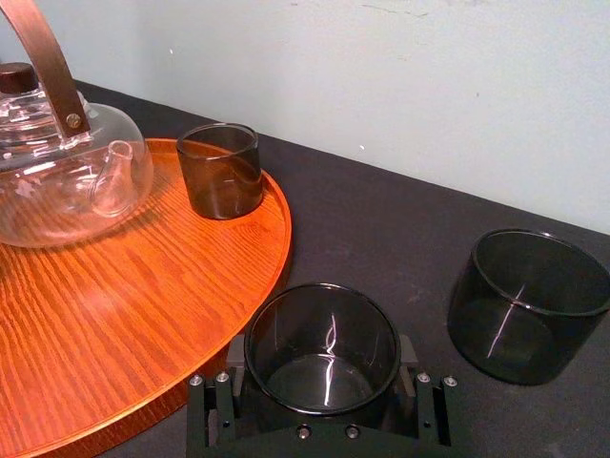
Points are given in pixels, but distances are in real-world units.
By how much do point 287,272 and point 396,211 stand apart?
125 millimetres

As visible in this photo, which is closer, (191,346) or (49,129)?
(191,346)

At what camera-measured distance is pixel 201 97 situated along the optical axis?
51.9cm

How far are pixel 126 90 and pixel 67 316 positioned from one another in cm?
48.8

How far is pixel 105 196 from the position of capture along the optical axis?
0.28 m

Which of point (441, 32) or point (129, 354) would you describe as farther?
point (441, 32)

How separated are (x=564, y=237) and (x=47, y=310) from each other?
0.39 metres

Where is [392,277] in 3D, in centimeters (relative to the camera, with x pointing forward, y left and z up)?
(26.8, -6.1, -3.0)

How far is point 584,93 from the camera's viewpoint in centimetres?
28.2

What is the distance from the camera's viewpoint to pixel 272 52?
418 mm

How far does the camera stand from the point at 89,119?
0.29 meters

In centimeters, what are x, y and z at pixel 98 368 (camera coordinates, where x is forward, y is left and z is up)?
(21.1, 11.8, -7.6)

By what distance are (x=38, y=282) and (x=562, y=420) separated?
0.34 meters

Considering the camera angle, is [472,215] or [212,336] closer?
[212,336]

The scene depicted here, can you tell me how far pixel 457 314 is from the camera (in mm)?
215

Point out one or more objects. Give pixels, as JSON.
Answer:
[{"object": "dark smoked glass", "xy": [323, 348]}]

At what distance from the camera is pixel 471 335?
8.09 inches

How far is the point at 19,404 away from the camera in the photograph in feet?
0.64
